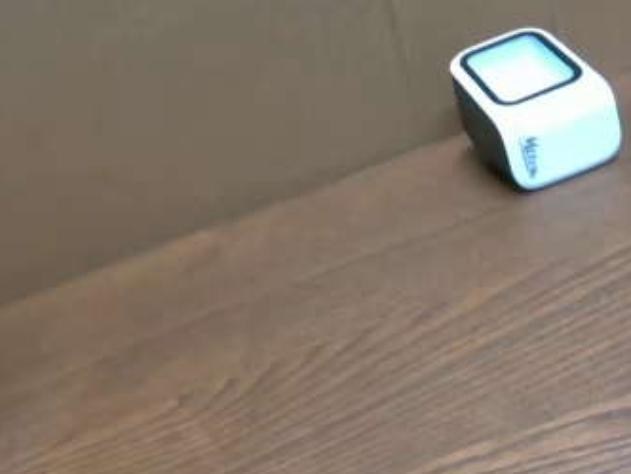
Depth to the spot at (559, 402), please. 0.299 metres
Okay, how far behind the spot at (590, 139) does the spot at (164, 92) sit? 0.110 metres
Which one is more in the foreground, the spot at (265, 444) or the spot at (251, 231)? The spot at (265, 444)
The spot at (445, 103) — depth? 0.616 metres
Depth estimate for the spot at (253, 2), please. 0.555 metres
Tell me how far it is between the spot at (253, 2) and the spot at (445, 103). 0.207 metres
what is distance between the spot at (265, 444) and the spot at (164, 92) 0.366 metres
